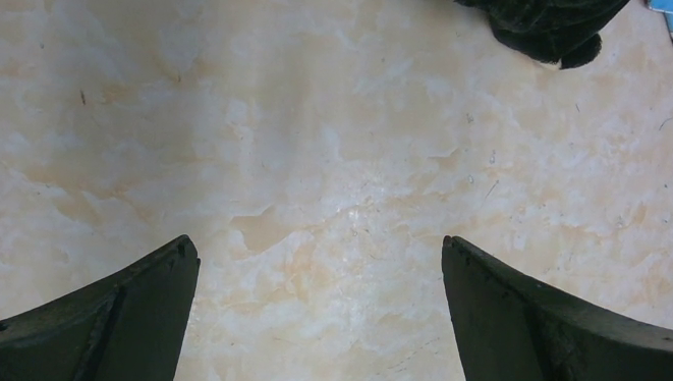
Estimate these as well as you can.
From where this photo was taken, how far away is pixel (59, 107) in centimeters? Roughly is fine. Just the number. 25
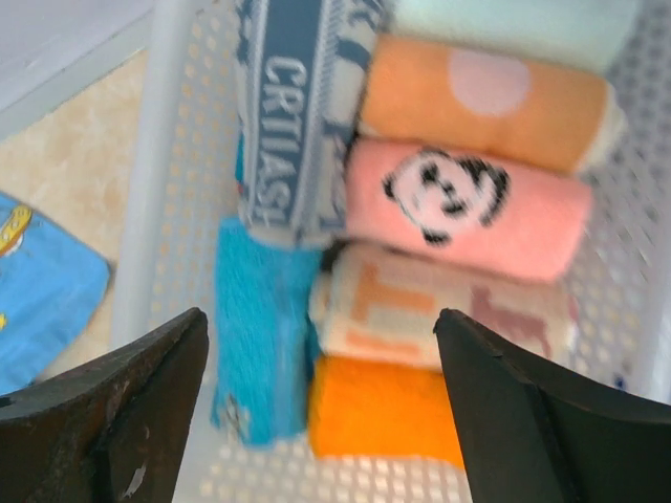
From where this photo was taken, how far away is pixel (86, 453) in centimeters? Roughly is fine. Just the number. 7
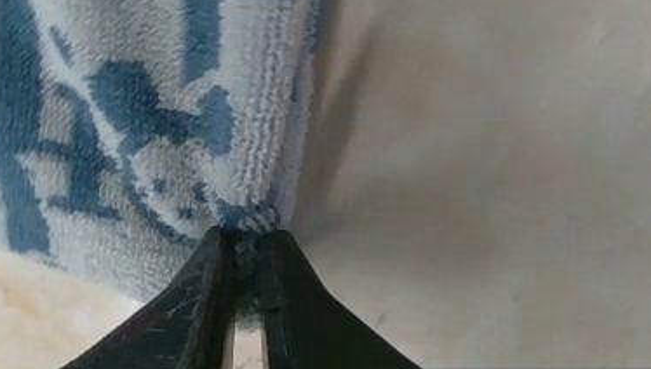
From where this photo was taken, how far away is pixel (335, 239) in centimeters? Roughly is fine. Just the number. 15
